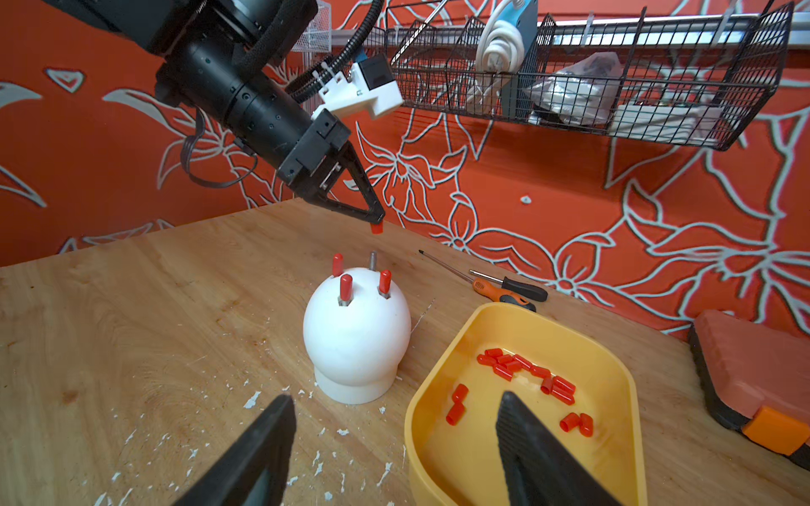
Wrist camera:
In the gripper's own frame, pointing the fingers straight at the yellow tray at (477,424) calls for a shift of 8.5 centimetres right and 20.3 centimetres down.
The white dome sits 27.1 centimetres from the camera.
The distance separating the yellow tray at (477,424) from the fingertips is 25.4 centimetres.
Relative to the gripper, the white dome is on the left.
